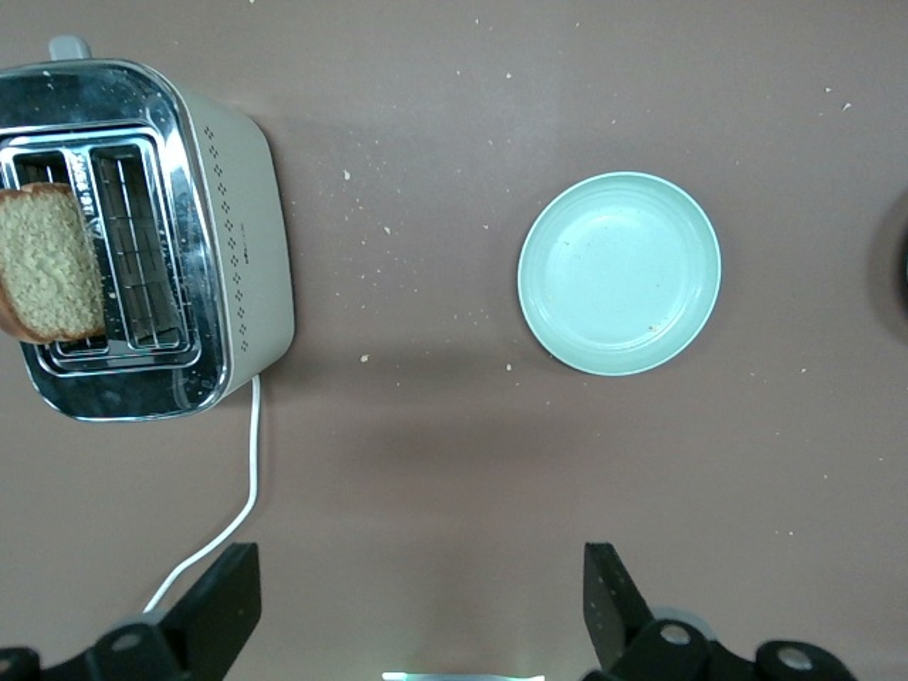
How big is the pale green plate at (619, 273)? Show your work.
Physical size ≈ 19.9 cm
Edges: (619, 173), (619, 375)
Size in the image = 375 − 173 = 202 px
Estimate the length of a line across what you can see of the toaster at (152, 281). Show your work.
Physical size ≈ 24.0 cm
Edges: (122, 61), (171, 416)
Size in the image = √((171 − 122)² + (416 − 61)²) = 358 px
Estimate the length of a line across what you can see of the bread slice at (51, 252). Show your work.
Physical size ≈ 10.7 cm
Edges: (51, 183), (51, 341)
Size in the image = 341 − 183 = 158 px
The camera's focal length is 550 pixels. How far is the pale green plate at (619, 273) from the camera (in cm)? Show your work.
Depth = focal length × physical size ÷ size in the image = 550 × 19.9 ÷ 202 = 54.2 cm
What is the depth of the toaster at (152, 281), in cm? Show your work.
Depth = focal length × physical size ÷ size in the image = 550 × 24.0 ÷ 358 = 36.9 cm
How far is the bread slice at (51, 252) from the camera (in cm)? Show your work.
Depth = focal length × physical size ÷ size in the image = 550 × 10.7 ÷ 158 = 37.2 cm
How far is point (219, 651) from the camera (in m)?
0.126
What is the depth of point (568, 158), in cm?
53.4
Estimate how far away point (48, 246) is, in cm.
36.6
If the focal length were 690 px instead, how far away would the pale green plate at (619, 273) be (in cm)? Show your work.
Depth = focal length × physical size ÷ size in the image = 690 × 19.9 ÷ 202 = 68.0 cm
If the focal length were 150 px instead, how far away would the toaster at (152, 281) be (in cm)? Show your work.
Depth = focal length × physical size ÷ size in the image = 150 × 24.0 ÷ 358 = 10.1 cm
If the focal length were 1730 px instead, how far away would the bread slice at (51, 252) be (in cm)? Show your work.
Depth = focal length × physical size ÷ size in the image = 1730 × 10.7 ÷ 158 = 117.2 cm
